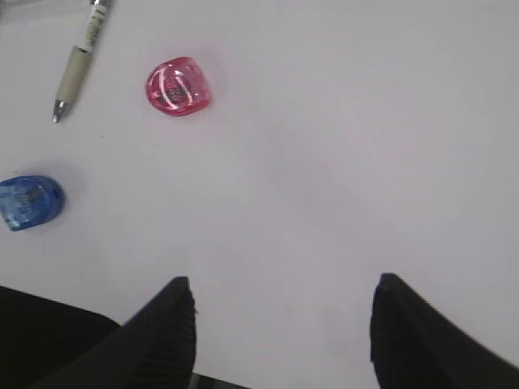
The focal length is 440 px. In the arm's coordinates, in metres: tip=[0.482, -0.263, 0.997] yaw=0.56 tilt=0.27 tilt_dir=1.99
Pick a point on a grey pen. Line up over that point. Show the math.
Grey pen: at (80, 59)
Going straight down, the gripper lands at: (265, 185)
Error right in the image ≈ -0.128 m
Error up in the image ≈ 0.088 m
Image right, in the arm's axes = (cos(yaw), sin(yaw)) = (cos(0.56), sin(0.56)) = (0.847, 0.531)
Image up, in the arm's axes = (-sin(yaw), cos(yaw)) = (-0.531, 0.847)
Move = error right × image right + error up × image up = -0.128 × (0.847, 0.531) + 0.088 × (-0.531, 0.847) = (-0.155, 0.007) m
New position = tip + move = (0.482, -0.263) + (-0.155, 0.007) = (0.327, -0.256) m
Length of the move = √((-0.155)² + 0.007²) = 0.155 m
Lined up before the move (within 0.02 m)? 0.155 ≥ 0.02, so no
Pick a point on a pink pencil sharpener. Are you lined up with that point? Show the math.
Pink pencil sharpener: at (179, 91)
Going straight down, the gripper lands at: (265, 185)
Error right in the image ≈ -0.060 m
Error up in the image ≈ 0.067 m
Image right, in the arm's axes = (cos(yaw), sin(yaw)) = (cos(0.56), sin(0.56)) = (0.847, 0.531)
Image up, in the arm's axes = (-sin(yaw), cos(yaw)) = (-0.531, 0.847)
Move = error right × image right + error up × image up = -0.060 × (0.847, 0.531) + 0.067 × (-0.531, 0.847) = (-0.086, 0.025) m
New position = tip + move = (0.482, -0.263) + (-0.086, 0.025) = (0.396, -0.238) m
Length of the move = √((-0.086)² + 0.025²) = 0.090 m
Lined up (within 0.02 m)? 0.090 ≥ 0.02, so no
